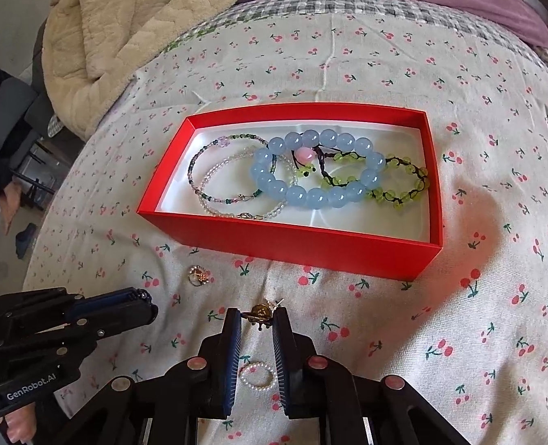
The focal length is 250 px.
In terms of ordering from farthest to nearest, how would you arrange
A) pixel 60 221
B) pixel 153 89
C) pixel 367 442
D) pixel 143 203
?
1. pixel 153 89
2. pixel 60 221
3. pixel 143 203
4. pixel 367 442

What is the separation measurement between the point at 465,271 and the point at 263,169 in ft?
0.449

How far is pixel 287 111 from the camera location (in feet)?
0.527

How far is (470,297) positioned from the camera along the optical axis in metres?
0.102

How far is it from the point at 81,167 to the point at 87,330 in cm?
39.7

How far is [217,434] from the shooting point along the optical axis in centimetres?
11.3

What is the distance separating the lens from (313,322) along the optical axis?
14.4cm

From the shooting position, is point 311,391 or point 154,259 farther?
point 154,259

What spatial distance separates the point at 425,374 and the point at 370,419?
74 mm

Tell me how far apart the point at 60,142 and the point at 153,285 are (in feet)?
3.933

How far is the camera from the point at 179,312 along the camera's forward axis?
17.0 cm

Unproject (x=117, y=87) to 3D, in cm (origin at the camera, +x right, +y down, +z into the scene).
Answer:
(-34.4, -32.2, 42.9)

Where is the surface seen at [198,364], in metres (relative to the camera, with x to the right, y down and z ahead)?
(-0.025, 0.047, 0.071)

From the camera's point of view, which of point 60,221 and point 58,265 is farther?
point 60,221

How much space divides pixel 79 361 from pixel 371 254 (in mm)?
159

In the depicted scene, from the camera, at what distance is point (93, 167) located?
334 mm

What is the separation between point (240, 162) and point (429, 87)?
0.212 metres

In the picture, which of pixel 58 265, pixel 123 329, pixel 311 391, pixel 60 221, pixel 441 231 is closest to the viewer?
pixel 311 391

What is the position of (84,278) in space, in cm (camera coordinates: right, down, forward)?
(-20.8, 5.6, 21.5)

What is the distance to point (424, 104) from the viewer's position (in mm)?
188

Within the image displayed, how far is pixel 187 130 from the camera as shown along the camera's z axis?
18.6cm

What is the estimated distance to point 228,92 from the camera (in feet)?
0.900

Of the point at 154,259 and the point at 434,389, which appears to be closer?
the point at 434,389
